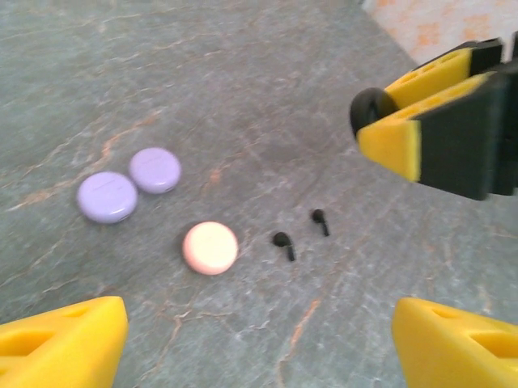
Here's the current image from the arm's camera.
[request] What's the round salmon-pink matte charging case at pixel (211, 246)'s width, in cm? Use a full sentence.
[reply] Edge to edge, the round salmon-pink matte charging case at pixel (211, 246) spans 4.9 centimetres.
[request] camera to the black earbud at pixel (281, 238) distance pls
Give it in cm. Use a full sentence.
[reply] From where the picture was taken, the black earbud at pixel (281, 238) is about 32.5 centimetres away.
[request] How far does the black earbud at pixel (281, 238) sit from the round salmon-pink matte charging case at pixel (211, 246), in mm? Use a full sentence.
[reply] Going straight from the round salmon-pink matte charging case at pixel (211, 246) to the black earbud at pixel (281, 238) covers 77 millimetres.
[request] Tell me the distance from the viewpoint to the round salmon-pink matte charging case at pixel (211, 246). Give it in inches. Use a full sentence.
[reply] The round salmon-pink matte charging case at pixel (211, 246) appears at a camera distance of 11.1 inches.
